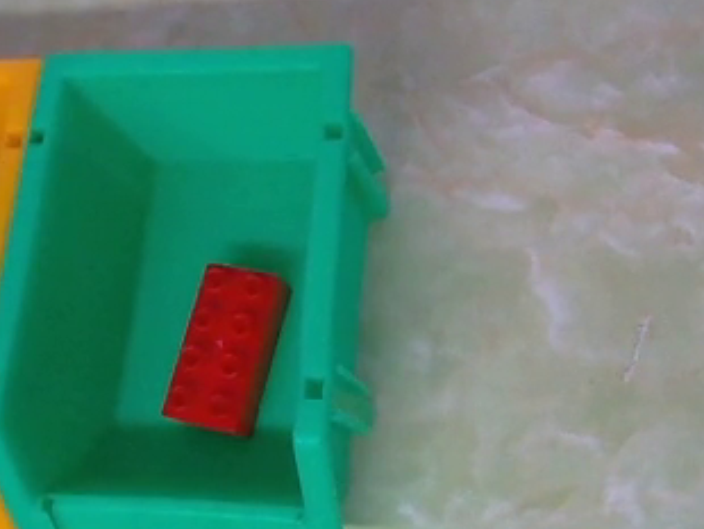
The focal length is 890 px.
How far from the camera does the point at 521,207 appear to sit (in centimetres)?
36.5

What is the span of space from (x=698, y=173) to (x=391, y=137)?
0.431 ft

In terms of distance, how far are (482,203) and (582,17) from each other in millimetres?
98

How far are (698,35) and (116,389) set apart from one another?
28.8cm

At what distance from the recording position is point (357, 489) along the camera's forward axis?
1.138 ft

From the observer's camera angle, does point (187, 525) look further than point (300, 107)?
No

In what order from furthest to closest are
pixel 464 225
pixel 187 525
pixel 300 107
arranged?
pixel 464 225 → pixel 300 107 → pixel 187 525

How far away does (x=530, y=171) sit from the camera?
1.207 ft

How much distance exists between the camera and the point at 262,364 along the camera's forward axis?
1.175ft

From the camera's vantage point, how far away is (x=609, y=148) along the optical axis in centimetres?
36.2

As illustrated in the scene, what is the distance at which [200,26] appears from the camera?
43.2 centimetres

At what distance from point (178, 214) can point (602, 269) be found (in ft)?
0.61

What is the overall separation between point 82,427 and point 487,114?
20.8 cm

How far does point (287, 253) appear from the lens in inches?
15.00

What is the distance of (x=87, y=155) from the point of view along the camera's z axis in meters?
0.36

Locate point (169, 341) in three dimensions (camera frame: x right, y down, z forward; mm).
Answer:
(-76, 32, 382)

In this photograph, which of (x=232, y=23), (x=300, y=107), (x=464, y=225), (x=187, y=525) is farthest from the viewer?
(x=232, y=23)

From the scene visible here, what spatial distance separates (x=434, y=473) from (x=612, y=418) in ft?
0.23

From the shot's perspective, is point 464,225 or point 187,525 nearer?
point 187,525

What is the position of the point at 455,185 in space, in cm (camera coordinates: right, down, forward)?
(4.5, -3.4, 37.5)

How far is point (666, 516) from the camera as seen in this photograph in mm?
315

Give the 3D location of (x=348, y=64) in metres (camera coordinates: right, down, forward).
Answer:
(-0.001, -0.071, 0.315)

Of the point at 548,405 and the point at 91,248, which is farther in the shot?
the point at 91,248
